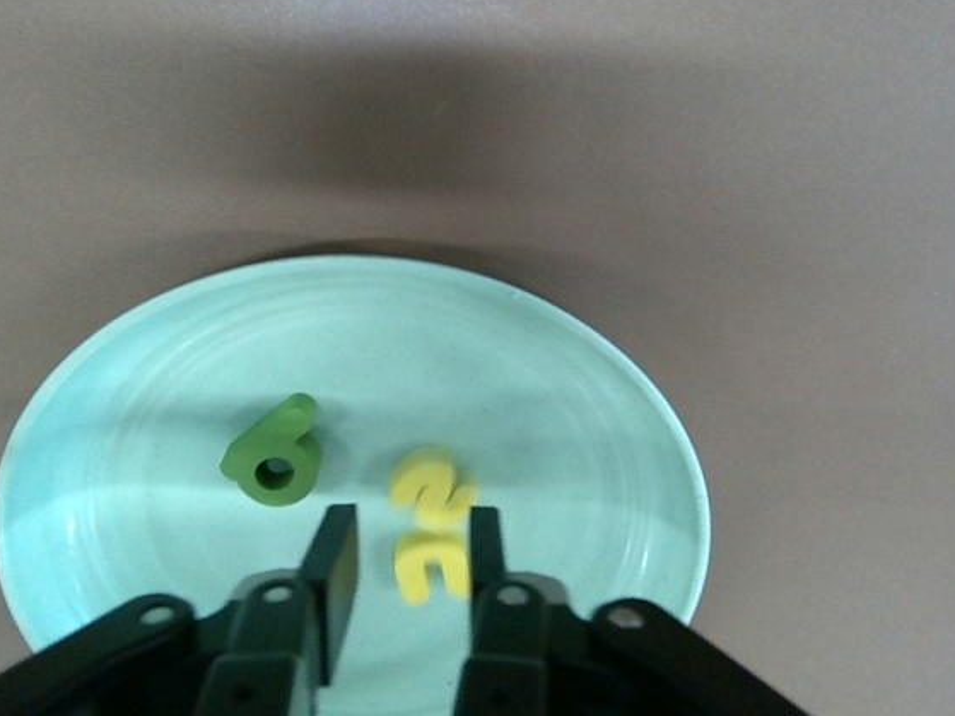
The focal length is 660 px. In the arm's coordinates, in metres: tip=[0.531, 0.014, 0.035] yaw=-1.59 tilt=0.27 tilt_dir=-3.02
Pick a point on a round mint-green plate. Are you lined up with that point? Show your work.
Round mint-green plate: pixel (117, 506)
Where the gripper would land: (418, 465)
Offset right in the image ≈ -0.089 m
Offset up in the image ≈ -0.011 m
Image right, in the arm's axes = (cos(yaw), sin(yaw)) = (cos(-1.59), sin(-1.59)) = (-0.019, -1.000)
Image up, in the arm's axes = (-sin(yaw), cos(yaw)) = (1.000, -0.019)
Move = offset right · image right + offset up · image up = -0.089 · (-0.019, -1.000) + (-0.011) · (1.000, -0.019) = (-0.009, 0.089) m
Target = tip + move = (0.531, 0.014) + (-0.009, 0.089) = (0.522, 0.103) m
Distance to move = √((-0.009)² + 0.089²) = 0.089 m
Lined up (within 0.02 m)? 0.089 ≥ 0.02, so no
